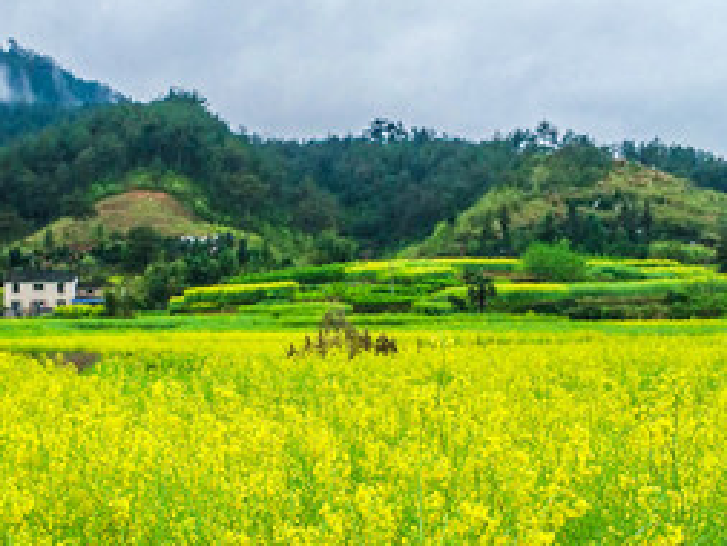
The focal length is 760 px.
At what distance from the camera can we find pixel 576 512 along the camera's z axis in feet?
10.5

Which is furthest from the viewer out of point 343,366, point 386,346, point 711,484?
point 386,346

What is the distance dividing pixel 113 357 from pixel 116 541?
47.1ft

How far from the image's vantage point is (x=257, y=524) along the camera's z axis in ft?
12.8

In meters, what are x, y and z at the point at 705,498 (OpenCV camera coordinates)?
(1.89, 1.31, 4.73)

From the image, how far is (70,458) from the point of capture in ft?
14.6

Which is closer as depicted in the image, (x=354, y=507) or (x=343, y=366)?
(x=354, y=507)

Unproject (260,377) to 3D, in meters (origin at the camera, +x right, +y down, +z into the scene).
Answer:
(-1.64, 1.61, 11.42)

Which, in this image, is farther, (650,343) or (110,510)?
(650,343)

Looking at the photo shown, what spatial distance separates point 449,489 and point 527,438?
4.75 feet

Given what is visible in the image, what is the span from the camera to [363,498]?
3.42 metres

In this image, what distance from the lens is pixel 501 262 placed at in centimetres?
7645

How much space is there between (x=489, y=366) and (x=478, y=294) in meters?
37.5

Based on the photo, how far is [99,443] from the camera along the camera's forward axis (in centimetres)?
457

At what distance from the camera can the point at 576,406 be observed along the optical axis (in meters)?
8.48

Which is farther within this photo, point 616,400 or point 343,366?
point 343,366

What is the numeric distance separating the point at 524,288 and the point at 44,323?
32102 mm

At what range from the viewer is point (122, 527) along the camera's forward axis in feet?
12.2

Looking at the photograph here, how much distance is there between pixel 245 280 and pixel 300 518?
227 feet

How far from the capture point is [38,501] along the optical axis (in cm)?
399

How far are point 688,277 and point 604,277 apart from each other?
688 centimetres

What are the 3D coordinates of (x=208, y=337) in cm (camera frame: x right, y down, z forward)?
(-489, 202, 2294)

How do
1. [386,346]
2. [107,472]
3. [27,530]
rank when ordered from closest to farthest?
1. [27,530]
2. [107,472]
3. [386,346]
